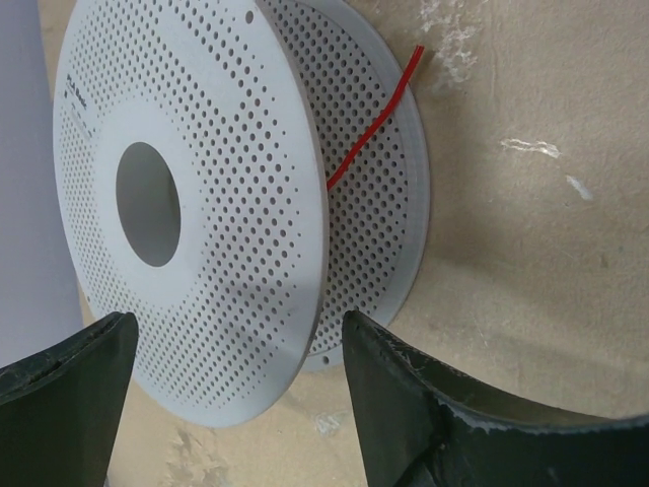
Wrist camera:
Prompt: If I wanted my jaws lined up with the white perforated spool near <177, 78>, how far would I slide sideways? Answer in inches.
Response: 0.8 inches left

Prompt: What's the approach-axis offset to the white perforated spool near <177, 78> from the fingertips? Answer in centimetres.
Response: 6.6 centimetres

